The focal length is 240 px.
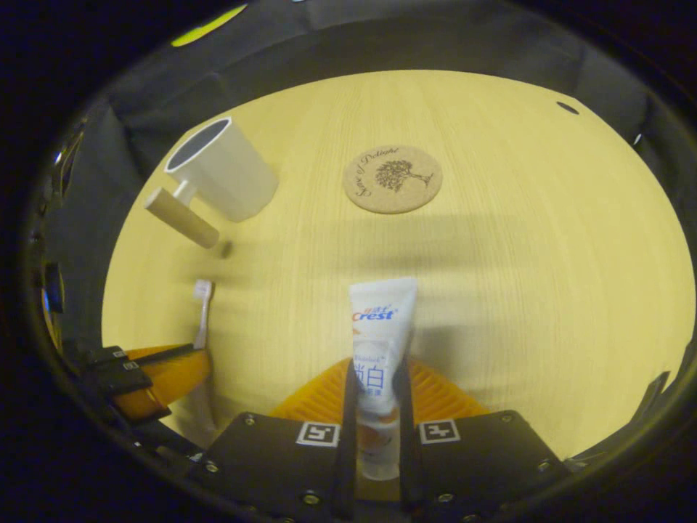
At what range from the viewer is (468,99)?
24.7cm

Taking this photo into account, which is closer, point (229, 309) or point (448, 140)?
point (229, 309)

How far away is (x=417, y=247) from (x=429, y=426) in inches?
5.24

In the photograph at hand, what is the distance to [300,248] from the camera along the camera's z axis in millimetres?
185

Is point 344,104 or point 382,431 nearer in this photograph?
point 382,431

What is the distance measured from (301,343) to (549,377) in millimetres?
187

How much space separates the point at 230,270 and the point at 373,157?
178 millimetres

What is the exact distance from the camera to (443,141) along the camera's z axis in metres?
0.21

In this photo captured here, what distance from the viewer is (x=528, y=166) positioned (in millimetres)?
171

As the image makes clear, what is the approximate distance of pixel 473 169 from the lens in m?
0.19

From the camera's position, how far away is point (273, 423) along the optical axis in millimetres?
66

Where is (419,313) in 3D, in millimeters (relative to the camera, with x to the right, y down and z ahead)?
(46, 39, 145)

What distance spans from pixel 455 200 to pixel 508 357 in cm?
14.6

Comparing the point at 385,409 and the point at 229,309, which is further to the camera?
the point at 229,309

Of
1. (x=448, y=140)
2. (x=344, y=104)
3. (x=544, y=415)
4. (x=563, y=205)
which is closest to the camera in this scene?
(x=544, y=415)

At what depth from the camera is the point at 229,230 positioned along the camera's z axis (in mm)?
215

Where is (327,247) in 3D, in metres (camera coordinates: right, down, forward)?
(-0.017, -0.012, 0.180)

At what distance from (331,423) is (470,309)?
0.385 ft

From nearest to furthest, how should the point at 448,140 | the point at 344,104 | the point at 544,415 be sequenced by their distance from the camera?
the point at 544,415 → the point at 448,140 → the point at 344,104

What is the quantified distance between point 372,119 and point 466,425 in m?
0.34

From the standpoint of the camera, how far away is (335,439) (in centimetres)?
5.9

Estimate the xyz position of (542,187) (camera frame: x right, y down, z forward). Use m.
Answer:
(0.185, -0.086, 0.158)

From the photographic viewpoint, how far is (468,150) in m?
0.20
